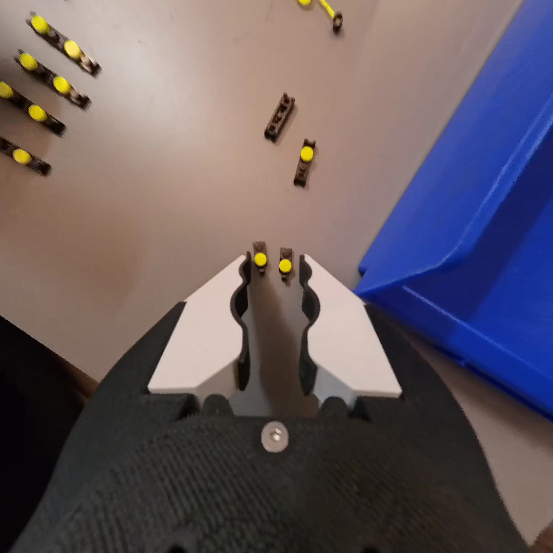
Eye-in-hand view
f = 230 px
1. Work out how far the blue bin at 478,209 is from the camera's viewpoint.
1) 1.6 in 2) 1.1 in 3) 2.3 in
3
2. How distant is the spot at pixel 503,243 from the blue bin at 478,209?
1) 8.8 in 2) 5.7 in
2
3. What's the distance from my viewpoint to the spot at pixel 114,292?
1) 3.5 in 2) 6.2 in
2
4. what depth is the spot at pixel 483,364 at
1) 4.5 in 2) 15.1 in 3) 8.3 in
1
